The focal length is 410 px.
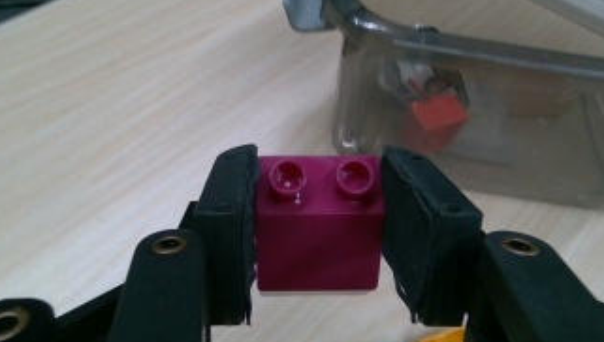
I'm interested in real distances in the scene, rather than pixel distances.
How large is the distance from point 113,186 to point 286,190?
0.194m

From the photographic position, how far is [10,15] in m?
1.177

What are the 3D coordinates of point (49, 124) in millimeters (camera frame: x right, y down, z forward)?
(-174, -32, 270)

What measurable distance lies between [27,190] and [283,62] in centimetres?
19.6

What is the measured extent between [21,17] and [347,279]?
0.356 m

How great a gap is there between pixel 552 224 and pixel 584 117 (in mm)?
104

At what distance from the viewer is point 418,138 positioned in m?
0.220

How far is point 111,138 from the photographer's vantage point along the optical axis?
0.269 m

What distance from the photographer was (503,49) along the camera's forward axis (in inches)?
5.91

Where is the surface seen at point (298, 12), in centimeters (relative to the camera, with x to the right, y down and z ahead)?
(-0.2, -7.4, 18.7)

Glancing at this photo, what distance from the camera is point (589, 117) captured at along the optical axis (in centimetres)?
18.2

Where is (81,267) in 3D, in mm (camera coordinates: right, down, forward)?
(-125, 55, 226)

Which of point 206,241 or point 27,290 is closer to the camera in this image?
point 206,241

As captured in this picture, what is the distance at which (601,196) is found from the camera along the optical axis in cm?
25.0

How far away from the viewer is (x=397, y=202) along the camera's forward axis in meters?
0.093

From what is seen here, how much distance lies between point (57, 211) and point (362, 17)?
21.0cm

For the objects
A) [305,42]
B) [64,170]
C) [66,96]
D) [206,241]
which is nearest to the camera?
[206,241]

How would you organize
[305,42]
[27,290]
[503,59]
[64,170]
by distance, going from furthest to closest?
[305,42] → [64,170] → [27,290] → [503,59]

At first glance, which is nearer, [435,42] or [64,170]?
[435,42]

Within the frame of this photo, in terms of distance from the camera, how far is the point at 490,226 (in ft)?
0.847

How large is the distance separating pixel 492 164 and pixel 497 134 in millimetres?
33

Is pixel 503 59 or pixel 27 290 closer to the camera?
pixel 503 59

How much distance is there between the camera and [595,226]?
0.867 ft
